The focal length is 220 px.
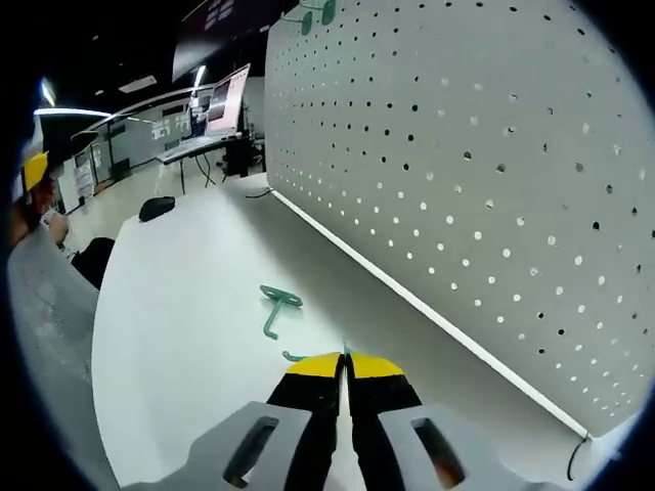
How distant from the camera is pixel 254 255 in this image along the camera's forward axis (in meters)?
0.264

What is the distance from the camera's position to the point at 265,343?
167 millimetres

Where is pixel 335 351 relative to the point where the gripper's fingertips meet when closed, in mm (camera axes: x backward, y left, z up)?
(-39, 16, -28)

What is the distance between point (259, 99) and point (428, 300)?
605.3cm

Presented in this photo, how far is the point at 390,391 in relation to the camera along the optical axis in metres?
0.065

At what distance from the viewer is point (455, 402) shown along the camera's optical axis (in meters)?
0.123

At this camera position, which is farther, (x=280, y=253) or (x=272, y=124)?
(x=272, y=124)

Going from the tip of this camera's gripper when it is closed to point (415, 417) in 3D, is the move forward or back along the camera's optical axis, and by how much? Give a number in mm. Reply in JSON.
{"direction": "back", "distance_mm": 80}

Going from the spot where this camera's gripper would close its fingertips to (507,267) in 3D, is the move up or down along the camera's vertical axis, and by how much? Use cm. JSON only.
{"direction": "up", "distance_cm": 4.4}

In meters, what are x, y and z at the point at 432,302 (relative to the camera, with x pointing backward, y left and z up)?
(-0.190, -0.088, -0.049)

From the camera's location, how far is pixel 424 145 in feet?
0.472

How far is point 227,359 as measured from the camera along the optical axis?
148mm

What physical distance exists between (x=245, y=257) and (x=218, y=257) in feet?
0.131

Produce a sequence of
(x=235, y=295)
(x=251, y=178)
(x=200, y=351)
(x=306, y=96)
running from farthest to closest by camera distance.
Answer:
(x=251, y=178) → (x=306, y=96) → (x=235, y=295) → (x=200, y=351)

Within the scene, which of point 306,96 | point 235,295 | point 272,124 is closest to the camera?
point 235,295

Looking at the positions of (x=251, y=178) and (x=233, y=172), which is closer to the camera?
(x=251, y=178)

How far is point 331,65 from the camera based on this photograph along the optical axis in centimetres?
17.7

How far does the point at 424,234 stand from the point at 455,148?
0.078m

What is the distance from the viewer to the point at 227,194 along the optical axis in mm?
430

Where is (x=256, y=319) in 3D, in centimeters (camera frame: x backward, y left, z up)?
(-18.6, 7.9, -6.5)

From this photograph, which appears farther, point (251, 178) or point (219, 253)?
point (251, 178)

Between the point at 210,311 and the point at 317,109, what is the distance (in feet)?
0.858

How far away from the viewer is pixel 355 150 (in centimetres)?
20.5

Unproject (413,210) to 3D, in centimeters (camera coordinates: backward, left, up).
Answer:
(-17.6, -6.3, 3.5)

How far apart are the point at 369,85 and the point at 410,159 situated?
0.084 metres

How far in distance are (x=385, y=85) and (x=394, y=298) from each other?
0.207 metres

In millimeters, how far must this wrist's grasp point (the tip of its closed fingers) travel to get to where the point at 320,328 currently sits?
65
